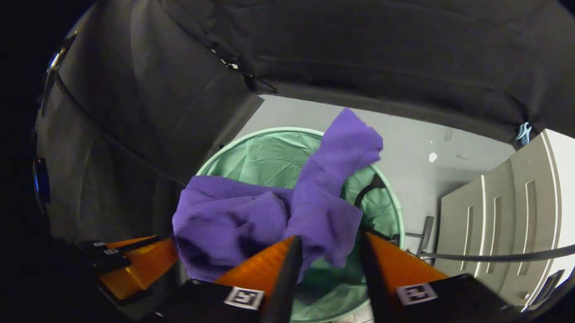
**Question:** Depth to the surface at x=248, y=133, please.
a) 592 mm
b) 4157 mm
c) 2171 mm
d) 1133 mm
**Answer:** d)

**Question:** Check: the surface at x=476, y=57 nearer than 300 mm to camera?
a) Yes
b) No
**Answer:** b)

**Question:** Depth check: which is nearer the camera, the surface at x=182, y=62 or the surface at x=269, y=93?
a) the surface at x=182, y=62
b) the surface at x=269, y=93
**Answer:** a)

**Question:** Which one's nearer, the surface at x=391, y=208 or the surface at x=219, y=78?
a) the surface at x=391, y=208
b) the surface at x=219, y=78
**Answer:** a)

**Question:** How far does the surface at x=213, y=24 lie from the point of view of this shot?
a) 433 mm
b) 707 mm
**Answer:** b)

